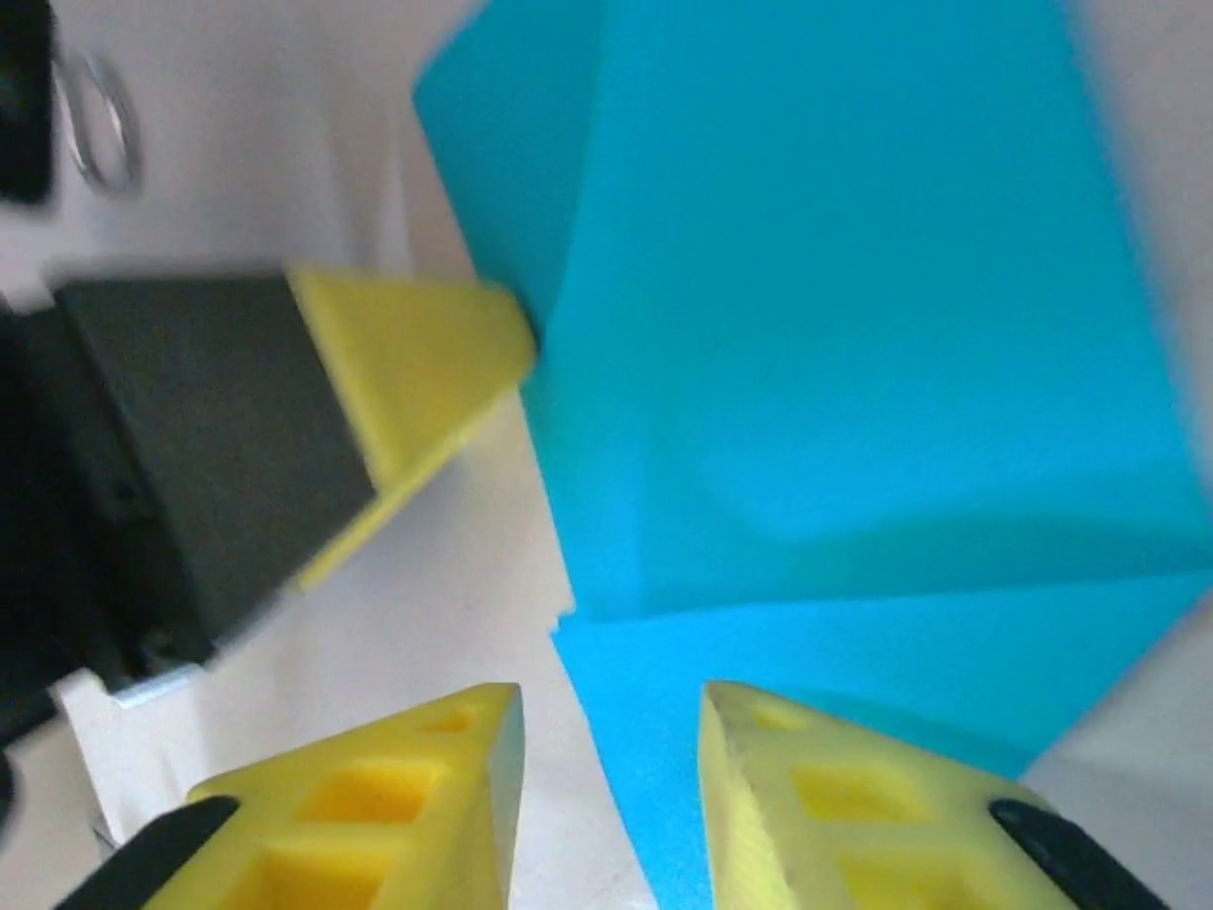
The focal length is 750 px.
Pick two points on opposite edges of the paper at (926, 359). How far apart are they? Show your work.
Real span ≈ 9.6 cm
Edges: (542, 471), (1148, 295)
Span in the image = √((1148 − 542)² + (471 − 295)²) = 631 px
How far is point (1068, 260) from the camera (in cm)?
8.0
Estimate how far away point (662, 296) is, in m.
0.115
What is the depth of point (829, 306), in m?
0.098
